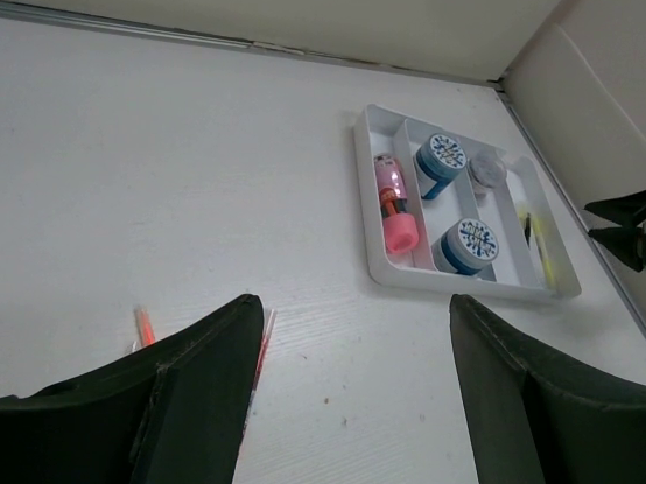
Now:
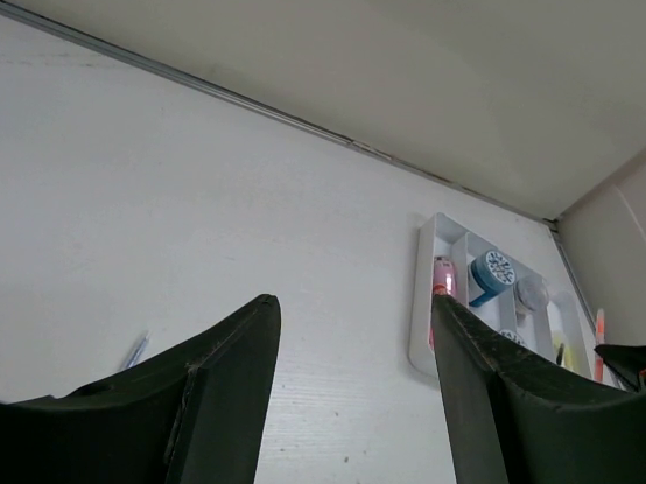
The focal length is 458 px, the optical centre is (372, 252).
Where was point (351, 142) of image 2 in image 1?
[251, 44]
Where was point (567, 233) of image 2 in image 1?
[514, 91]
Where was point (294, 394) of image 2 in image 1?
hidden
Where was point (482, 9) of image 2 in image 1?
out of view
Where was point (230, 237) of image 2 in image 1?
[131, 198]
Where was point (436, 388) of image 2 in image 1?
[406, 298]
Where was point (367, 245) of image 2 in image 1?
[297, 163]
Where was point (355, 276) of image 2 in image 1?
[291, 203]
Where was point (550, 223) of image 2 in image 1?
[495, 83]
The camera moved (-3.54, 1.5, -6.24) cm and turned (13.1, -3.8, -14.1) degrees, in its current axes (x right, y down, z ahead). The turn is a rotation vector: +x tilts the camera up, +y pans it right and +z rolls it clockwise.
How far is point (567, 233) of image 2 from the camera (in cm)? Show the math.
In image 1: (514, 91)
Lens distortion: small
Corrected for the turn = (514, 91) rotated by (-13.1, 3.8, 14.1) degrees = (563, 240)
Parallax in y = 240 - 233 = 7 px, too small to triangulate
Estimated depth ~ 106.9 cm
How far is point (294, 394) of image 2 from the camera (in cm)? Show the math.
In image 1: hidden, so can't triangulate
Estimated depth ~ 47.0 cm
